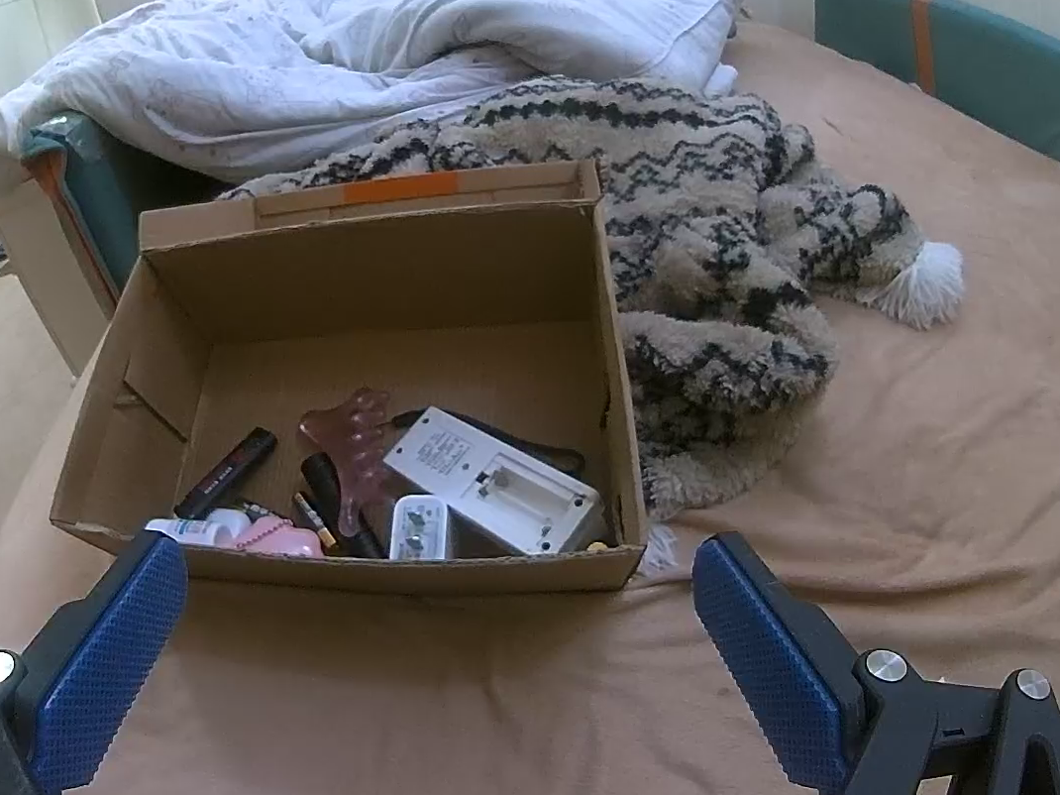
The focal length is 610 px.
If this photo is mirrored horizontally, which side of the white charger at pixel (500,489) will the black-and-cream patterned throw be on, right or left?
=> left
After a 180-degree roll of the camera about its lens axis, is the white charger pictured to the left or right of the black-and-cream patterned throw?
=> right
